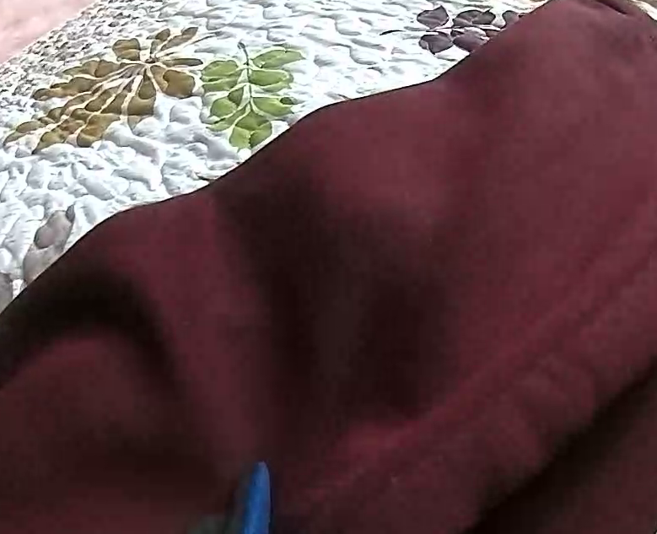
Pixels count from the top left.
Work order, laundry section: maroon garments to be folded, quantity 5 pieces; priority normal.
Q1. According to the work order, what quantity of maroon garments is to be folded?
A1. 5 pieces

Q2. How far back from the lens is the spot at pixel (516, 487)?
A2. 9.7 cm.

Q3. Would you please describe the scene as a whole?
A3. A dark maroon piece of clothing with soft folds and a long seam fills most of the view. Behind it is a white quilted cover decorated with brown, green and dark purple leaves. A blue pointed tip is visible at the bottom edge, and a pale pink area appears in the upper left corner.

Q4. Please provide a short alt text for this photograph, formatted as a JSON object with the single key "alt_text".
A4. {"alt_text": "A dark maroon garment lying across a white quilted cover with a leaf pattern"}

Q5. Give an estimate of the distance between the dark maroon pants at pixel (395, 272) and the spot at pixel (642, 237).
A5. 7.4 cm.

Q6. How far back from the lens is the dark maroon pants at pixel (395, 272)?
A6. 12.7 cm.

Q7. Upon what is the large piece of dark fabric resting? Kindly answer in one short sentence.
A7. The dark maroon fabric is resting on a white quilted cover printed with leaves.

